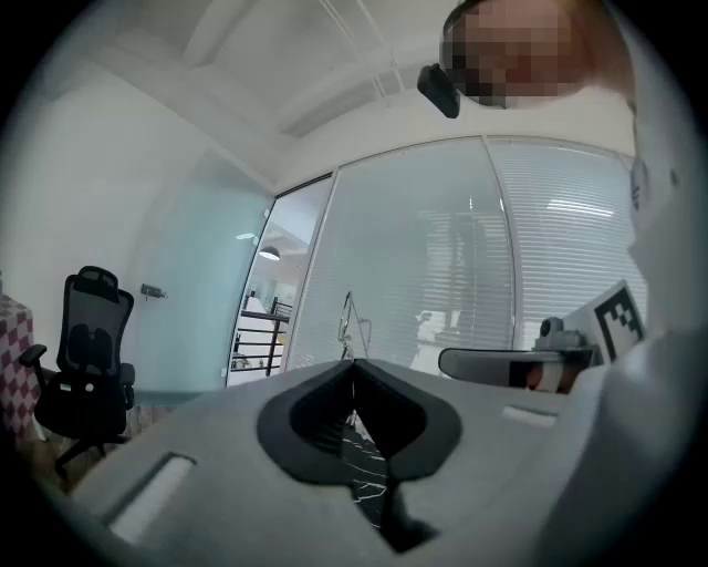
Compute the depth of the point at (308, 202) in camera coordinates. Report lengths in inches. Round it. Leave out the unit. 67
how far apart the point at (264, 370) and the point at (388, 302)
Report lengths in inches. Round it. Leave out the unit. 89
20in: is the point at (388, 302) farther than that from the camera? yep
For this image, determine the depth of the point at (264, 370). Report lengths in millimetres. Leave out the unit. 2061
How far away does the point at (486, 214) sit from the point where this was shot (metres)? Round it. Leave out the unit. 0.63
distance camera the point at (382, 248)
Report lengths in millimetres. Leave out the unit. 854
